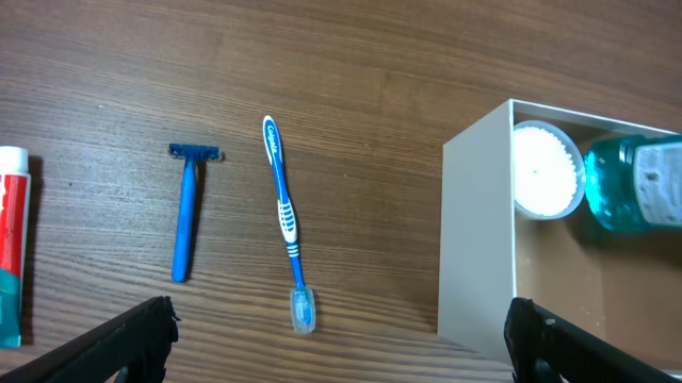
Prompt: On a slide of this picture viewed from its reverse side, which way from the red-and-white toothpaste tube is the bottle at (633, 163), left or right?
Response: left

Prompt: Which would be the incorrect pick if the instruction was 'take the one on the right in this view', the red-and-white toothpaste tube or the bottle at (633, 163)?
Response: the red-and-white toothpaste tube

